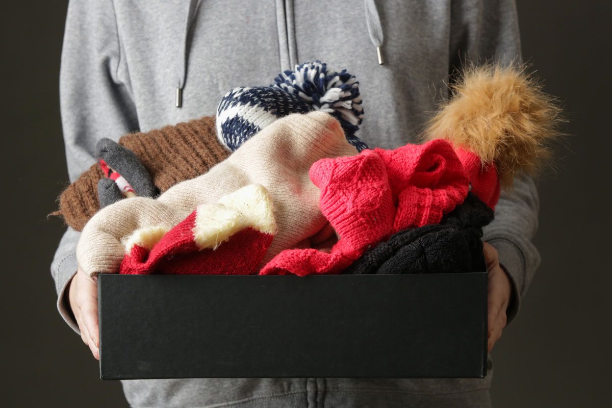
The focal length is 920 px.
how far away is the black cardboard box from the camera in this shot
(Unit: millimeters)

818

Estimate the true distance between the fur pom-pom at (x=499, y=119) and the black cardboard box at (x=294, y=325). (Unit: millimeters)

300

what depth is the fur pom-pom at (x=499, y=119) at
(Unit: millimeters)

921

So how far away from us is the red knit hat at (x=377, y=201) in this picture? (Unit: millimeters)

826

